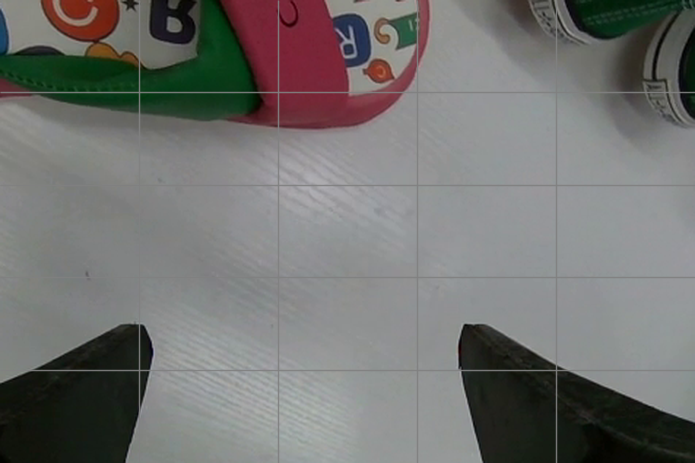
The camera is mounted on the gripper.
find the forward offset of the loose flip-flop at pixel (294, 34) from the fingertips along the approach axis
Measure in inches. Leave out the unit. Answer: 4.1
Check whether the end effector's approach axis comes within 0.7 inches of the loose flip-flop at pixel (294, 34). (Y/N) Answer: N
